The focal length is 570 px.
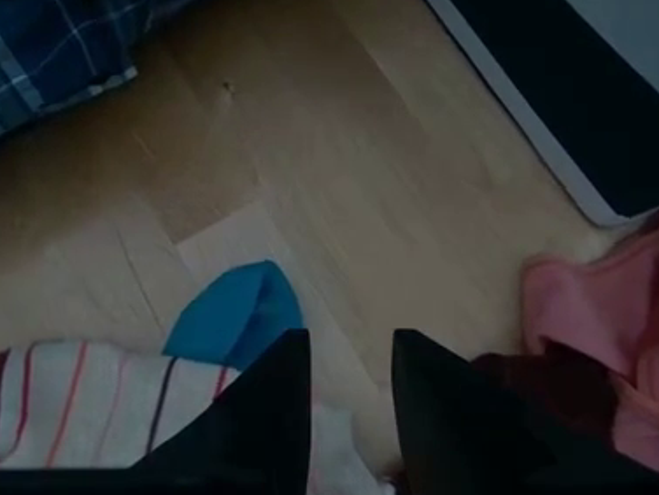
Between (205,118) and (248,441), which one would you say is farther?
(205,118)

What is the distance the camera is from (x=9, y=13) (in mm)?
183

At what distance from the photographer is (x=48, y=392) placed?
208mm

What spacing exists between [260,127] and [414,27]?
0.328 ft

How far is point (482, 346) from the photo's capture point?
9.82 inches

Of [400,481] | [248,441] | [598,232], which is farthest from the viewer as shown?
[598,232]

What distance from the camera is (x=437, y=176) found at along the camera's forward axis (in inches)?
10.75

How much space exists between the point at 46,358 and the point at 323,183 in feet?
0.455

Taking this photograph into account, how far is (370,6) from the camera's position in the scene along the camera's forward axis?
0.300 meters

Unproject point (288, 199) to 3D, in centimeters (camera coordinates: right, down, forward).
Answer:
(-1.9, -2.2, 26.0)

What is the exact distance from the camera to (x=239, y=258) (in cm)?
24.8

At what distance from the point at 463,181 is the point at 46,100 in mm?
183

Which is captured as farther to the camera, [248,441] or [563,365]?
[563,365]

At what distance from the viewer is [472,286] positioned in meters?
0.257

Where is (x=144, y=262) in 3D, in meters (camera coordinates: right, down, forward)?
(-0.080, 0.006, 0.242)

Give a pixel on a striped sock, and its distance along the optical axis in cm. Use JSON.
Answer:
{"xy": [92, 401], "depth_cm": 21.0}

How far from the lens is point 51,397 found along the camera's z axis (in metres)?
0.208

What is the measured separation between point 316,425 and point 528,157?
16.4cm
